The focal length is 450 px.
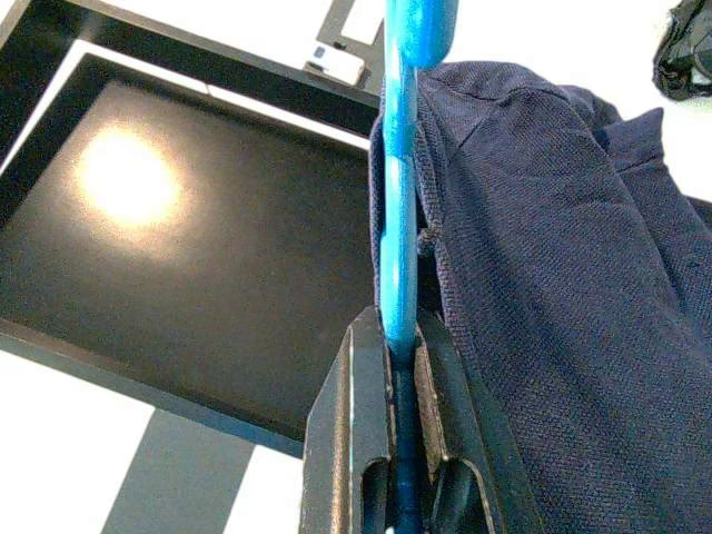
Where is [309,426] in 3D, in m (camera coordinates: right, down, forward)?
(-0.007, 0.028, 0.075)

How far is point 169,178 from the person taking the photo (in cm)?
86.8

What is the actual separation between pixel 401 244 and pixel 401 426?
0.032m

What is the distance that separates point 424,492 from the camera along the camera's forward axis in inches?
2.95

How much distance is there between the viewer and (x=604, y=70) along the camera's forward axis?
1.212 m

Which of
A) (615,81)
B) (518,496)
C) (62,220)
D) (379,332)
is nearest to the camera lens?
(518,496)

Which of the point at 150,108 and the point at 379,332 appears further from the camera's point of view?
the point at 150,108

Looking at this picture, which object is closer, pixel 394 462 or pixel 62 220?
pixel 394 462

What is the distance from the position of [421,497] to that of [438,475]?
13mm

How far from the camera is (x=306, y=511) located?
6.2 centimetres

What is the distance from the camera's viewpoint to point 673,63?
1.130 m

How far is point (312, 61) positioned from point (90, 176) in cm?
47.0

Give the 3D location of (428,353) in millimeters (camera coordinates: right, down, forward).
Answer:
(13, 17, 81)

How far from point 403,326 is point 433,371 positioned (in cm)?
1.1

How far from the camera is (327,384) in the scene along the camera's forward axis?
0.080m

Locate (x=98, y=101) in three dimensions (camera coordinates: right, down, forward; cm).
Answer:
(-50.4, -30.7, 88.4)

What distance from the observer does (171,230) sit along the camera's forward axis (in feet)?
2.751

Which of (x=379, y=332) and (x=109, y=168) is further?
(x=109, y=168)

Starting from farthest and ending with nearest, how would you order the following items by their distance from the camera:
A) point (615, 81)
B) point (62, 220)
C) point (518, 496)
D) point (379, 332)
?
point (615, 81) → point (62, 220) → point (379, 332) → point (518, 496)

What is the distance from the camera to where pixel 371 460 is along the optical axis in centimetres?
6.3

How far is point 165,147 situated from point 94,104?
16.2 centimetres

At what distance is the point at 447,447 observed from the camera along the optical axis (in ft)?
0.215

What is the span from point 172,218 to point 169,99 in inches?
10.00
